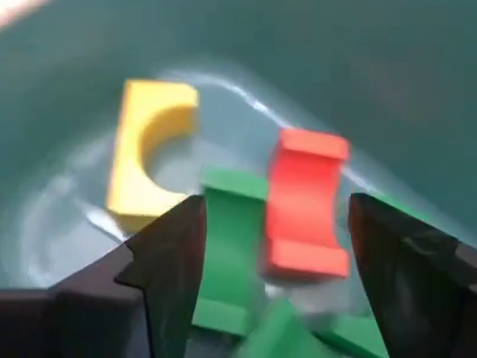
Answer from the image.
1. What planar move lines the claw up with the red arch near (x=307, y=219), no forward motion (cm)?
right by 1.8 cm, down by 3.1 cm
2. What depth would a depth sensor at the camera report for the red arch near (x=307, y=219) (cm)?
16.3 cm
